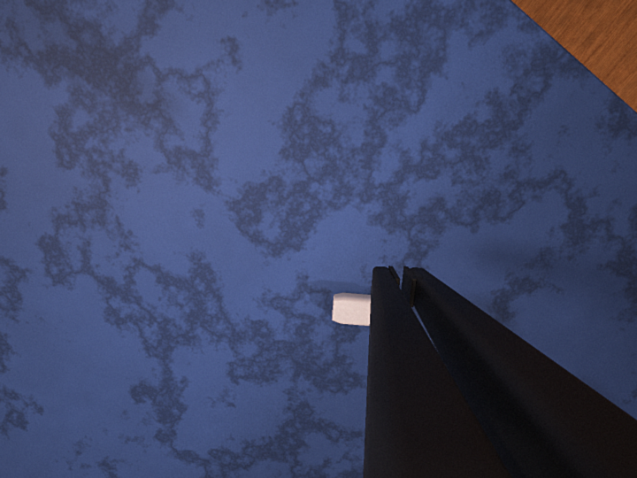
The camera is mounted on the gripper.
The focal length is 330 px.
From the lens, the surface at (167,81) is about 200mm away.
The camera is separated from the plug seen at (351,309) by 223mm.
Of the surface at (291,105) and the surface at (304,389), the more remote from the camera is the surface at (304,389).
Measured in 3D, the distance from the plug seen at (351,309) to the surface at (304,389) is 83mm.
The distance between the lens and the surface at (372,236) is 222mm.
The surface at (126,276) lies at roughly 234mm from the camera.
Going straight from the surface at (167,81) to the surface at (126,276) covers 135mm.
